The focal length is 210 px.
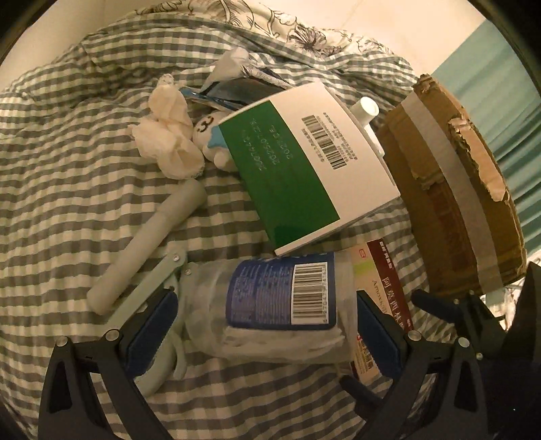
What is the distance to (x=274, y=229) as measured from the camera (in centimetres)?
8.7

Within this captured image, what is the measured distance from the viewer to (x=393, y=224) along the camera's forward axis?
185 mm

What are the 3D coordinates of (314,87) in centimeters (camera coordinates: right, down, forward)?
(2.7, -7.8, 9.3)

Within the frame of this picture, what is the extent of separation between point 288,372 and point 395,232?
0.164 metres

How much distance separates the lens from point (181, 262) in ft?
0.371

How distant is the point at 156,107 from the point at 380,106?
0.952 ft

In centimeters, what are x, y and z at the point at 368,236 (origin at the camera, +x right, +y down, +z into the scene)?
(9.3, 0.6, 17.6)

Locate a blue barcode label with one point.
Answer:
[280, 298]

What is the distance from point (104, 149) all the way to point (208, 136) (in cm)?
9.4

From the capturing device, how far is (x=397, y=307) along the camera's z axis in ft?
0.382

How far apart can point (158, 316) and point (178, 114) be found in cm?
13.6

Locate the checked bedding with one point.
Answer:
(68, 189)

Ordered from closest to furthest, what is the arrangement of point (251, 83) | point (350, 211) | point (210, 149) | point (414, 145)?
point (350, 211)
point (251, 83)
point (210, 149)
point (414, 145)

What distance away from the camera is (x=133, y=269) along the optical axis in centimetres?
10.5

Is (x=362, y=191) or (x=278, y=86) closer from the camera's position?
(x=362, y=191)

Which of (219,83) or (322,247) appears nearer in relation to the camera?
(219,83)

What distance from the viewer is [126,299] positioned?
3.84 inches

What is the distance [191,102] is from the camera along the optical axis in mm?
167

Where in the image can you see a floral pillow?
(304, 37)

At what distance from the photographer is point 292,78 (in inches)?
8.03
